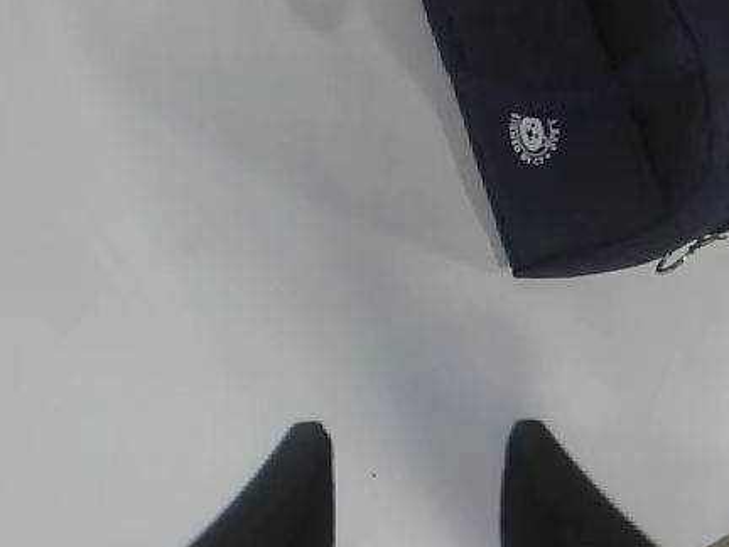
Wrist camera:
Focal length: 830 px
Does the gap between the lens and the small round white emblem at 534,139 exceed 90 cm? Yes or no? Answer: no
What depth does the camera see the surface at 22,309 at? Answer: 41.3 cm
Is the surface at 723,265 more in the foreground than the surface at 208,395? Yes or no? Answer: no
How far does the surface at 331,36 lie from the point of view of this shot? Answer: 45.9 cm
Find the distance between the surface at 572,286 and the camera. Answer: 48.2 cm
